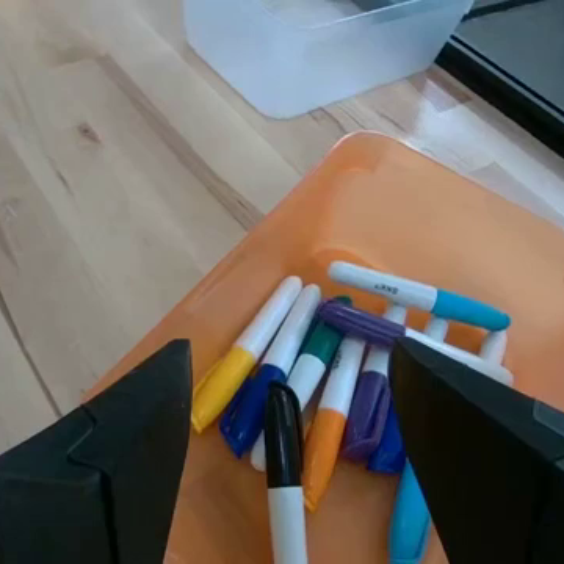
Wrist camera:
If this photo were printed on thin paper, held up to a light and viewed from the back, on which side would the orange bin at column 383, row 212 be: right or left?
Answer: left
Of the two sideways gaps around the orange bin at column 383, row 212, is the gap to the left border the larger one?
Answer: yes
